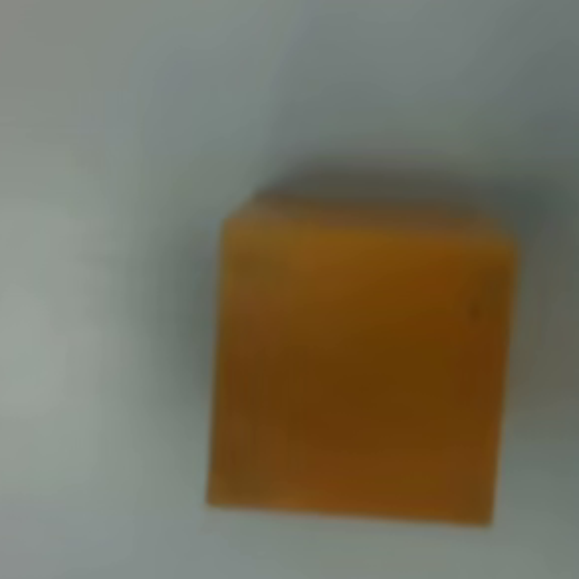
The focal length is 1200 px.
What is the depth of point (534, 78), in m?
0.210
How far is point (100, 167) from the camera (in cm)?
21.4
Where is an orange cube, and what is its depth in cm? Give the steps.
Pixel: (359, 361)
Edges: (215, 341), (508, 362)
Apparent size = √((508 - 215)² + (362 - 341)²) = 294 px
Real size ≈ 4.0 cm
Depth = focal length × real size / apparent size = 1200 × 4.0 / 294 = 16.3 cm
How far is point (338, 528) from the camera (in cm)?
22.0
